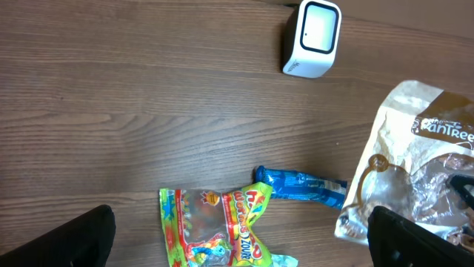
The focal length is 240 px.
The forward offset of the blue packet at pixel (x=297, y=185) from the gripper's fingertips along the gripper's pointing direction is 26.7cm.
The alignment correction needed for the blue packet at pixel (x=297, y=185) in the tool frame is 10.4cm right and 19.3cm down.
